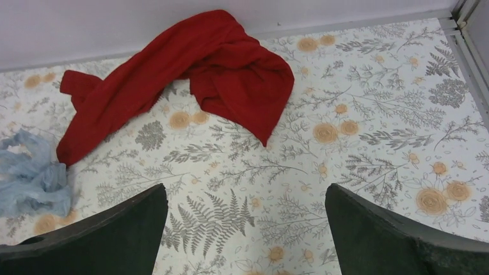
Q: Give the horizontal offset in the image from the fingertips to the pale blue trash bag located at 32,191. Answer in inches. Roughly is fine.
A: The lateral offset of the pale blue trash bag located at 32,191 from the gripper fingertips is 12 in left.
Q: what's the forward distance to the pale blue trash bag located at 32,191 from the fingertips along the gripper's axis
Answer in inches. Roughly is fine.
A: Moving straight along its axis, the tool tip reaches the level of the pale blue trash bag located at 32,191 after 5 in.
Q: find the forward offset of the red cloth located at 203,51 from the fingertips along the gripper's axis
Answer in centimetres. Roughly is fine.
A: Only counting the approach direction, the red cloth located at 203,51 is forward of the fingertip plane by 38 cm.
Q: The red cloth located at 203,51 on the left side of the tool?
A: yes
